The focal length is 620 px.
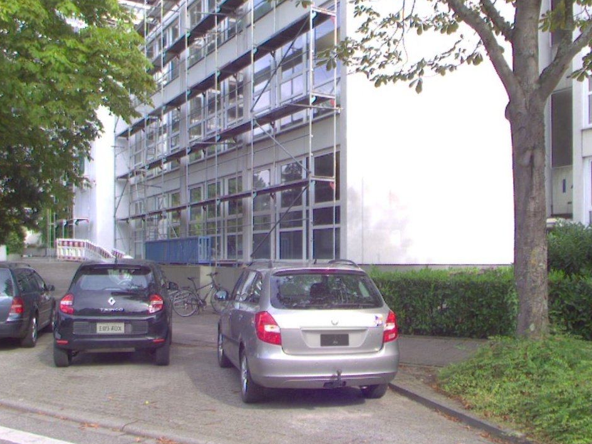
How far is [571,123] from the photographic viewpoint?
21.5 metres

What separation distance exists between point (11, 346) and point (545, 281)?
8.83 meters

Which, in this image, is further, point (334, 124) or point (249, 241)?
point (249, 241)

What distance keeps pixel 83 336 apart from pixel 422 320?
20.6 ft

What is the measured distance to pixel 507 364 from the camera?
633 centimetres

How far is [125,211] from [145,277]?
22.7 meters

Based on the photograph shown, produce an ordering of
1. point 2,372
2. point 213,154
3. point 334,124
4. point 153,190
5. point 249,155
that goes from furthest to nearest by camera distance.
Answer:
1. point 153,190
2. point 213,154
3. point 249,155
4. point 334,124
5. point 2,372

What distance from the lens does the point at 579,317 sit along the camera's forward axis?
10489mm

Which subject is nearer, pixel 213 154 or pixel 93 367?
pixel 93 367

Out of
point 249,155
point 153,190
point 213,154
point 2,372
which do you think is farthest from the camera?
point 153,190

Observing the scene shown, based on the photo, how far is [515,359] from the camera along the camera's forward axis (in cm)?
640

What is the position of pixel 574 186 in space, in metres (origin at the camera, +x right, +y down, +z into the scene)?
(8.02, -0.98, 17.87)

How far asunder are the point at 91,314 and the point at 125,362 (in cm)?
103

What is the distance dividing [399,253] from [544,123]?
9.42m

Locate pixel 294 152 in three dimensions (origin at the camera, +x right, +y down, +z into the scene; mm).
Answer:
(-64, -1887, 17615)

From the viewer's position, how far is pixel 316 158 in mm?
16882

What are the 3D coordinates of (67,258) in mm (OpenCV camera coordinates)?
(-11041, 1705, 29638)

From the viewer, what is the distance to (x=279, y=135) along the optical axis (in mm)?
18393

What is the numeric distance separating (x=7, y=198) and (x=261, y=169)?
336 inches

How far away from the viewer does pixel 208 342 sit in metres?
11.8

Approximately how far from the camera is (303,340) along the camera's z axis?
19.6 feet

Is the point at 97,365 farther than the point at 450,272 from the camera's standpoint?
No

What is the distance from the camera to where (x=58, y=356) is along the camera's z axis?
8.61m
